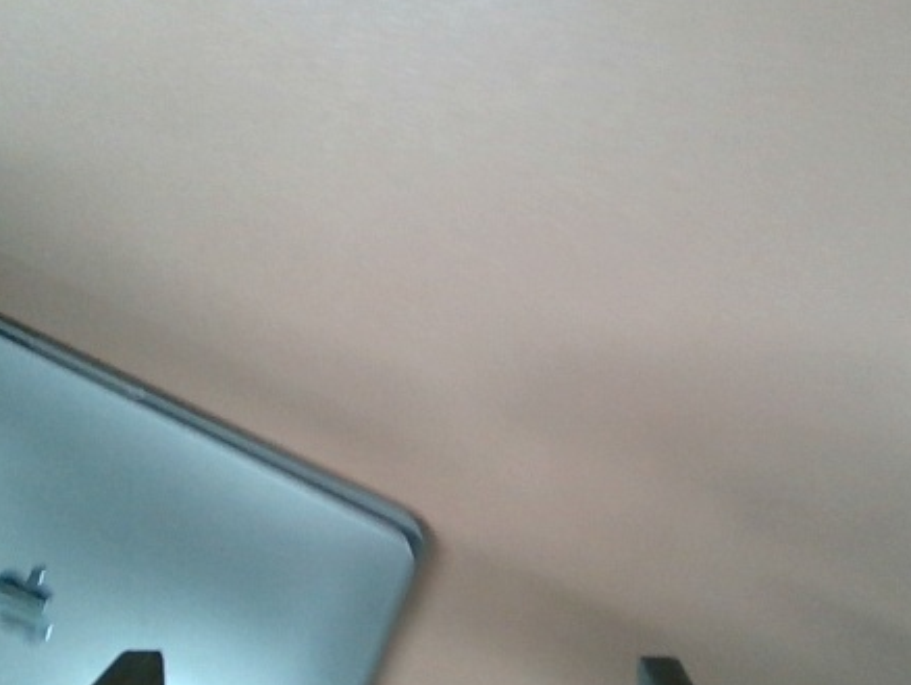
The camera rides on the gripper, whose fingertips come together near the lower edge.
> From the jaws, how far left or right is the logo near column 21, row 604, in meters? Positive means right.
-0.179
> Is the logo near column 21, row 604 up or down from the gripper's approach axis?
down
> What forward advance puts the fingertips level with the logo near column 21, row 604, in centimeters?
18.1
